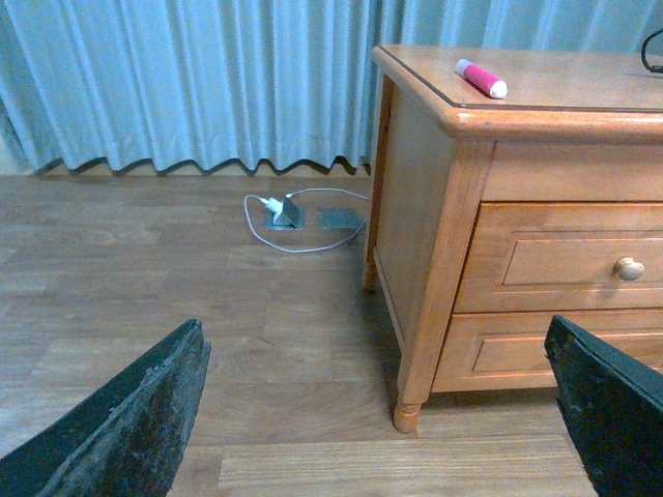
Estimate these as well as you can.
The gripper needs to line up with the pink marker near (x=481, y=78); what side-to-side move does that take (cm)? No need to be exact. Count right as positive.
14
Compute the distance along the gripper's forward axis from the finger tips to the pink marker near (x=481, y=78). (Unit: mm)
359
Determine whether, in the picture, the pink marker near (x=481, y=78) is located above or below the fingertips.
above
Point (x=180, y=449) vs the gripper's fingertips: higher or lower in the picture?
lower
